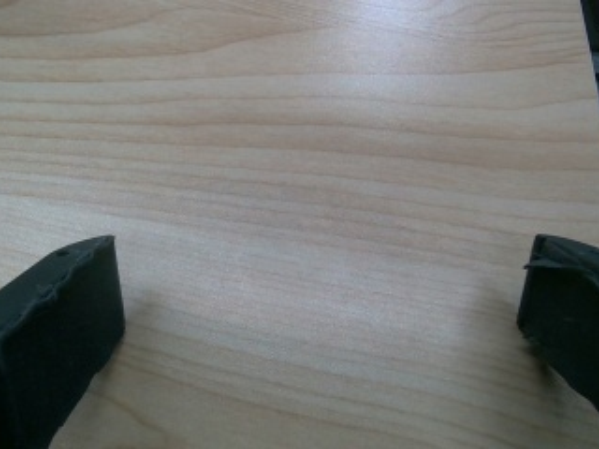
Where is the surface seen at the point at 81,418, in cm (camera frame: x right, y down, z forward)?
(-4.7, 4.2, 8.5)

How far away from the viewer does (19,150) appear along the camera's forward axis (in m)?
0.12

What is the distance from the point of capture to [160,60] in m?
0.13

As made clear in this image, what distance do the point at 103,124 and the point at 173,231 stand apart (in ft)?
0.15

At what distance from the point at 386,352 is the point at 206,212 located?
0.06m

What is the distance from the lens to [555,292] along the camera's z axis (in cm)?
7.5

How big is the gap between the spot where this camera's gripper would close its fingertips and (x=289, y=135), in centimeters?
3.5

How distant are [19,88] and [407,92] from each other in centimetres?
12.5

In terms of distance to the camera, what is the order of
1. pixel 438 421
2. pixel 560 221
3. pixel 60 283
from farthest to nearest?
pixel 560 221, pixel 438 421, pixel 60 283

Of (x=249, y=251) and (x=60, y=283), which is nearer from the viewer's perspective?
(x=60, y=283)

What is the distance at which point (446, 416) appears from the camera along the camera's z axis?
8.9 cm

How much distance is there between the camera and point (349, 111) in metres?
0.13

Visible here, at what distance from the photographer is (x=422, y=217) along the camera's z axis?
110 millimetres

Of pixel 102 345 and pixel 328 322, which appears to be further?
pixel 328 322

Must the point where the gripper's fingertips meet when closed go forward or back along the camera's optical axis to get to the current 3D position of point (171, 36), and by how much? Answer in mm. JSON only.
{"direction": "forward", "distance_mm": 27}

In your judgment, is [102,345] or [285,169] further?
[285,169]

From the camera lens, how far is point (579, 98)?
0.432 feet

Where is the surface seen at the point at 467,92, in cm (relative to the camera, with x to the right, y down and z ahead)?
(5.3, -4.2, 13.1)

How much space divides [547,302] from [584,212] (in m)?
0.05

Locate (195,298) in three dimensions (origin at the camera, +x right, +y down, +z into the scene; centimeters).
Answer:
(-2.5, 1.8, 9.8)

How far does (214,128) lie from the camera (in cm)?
12.2

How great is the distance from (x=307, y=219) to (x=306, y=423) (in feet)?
0.16

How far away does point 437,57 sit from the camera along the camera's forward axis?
138 mm

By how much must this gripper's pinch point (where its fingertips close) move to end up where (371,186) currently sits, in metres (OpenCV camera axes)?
(0.015, -0.017, 0.002)

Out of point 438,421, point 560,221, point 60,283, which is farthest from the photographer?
point 560,221

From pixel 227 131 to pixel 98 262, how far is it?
6.1 centimetres

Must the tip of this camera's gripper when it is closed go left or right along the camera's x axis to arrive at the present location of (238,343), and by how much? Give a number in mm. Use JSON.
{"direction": "left", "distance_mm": 19}
